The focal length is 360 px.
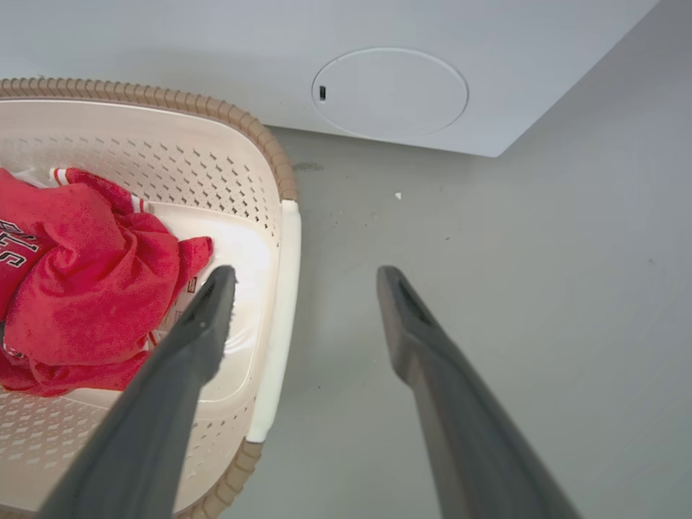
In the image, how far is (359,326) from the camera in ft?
1.139

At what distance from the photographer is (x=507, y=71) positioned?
0.256 meters

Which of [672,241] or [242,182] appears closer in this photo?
[242,182]

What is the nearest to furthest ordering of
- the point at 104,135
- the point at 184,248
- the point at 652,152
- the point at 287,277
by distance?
the point at 287,277, the point at 104,135, the point at 184,248, the point at 652,152

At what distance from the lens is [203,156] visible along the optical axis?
0.894ft

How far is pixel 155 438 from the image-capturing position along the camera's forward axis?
0.065m

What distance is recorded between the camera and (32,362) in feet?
0.848

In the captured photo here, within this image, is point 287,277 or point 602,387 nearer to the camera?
point 287,277

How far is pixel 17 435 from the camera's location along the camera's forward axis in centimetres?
22.7

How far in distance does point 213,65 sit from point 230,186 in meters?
0.099

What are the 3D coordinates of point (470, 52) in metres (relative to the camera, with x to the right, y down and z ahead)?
(0.081, -0.137, 0.243)

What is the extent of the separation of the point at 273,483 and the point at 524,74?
373 mm

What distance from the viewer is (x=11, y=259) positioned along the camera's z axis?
0.231 metres

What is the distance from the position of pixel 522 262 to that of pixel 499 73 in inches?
7.34

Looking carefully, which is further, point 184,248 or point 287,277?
point 184,248

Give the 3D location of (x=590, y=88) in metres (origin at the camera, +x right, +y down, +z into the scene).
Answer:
(0.268, -0.189, 0.420)

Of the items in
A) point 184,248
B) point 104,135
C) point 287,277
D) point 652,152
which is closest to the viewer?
point 287,277

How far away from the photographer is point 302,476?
12.05 inches

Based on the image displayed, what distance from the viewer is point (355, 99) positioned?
12.04 inches

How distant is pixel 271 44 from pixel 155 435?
270 millimetres

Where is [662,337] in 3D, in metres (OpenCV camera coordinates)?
(0.296, 0.073, 0.365)

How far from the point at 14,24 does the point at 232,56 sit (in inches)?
7.50

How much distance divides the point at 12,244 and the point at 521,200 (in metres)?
0.456
